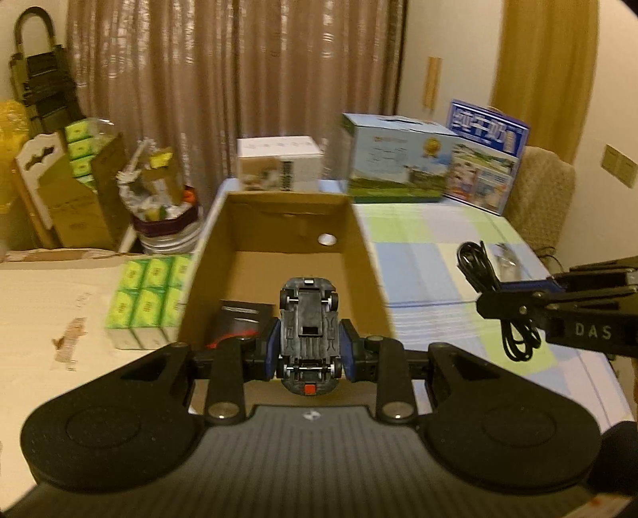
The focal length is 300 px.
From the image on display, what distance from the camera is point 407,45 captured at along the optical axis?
1154mm

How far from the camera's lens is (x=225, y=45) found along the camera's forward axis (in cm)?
113.6

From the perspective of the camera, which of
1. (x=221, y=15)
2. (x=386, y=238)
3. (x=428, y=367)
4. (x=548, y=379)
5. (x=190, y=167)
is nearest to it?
(x=428, y=367)

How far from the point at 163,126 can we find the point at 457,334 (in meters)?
1.673

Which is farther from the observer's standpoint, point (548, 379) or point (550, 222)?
point (550, 222)

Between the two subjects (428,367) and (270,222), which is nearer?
(428,367)

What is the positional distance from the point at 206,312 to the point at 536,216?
1.084m

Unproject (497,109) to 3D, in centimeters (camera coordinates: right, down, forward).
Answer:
(54.6, -42.1, 67.7)

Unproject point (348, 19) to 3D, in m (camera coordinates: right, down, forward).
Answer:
(0.183, -1.148, 1.127)

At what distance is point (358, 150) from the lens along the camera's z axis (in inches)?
24.87

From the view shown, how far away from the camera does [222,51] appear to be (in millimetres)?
1163

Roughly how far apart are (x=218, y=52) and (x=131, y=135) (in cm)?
67.9

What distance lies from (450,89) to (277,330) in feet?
3.566

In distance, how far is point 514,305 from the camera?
0.147 metres

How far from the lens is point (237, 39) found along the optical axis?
1134 mm

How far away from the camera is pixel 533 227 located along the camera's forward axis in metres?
0.868

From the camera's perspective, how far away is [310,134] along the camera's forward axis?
155.5 centimetres
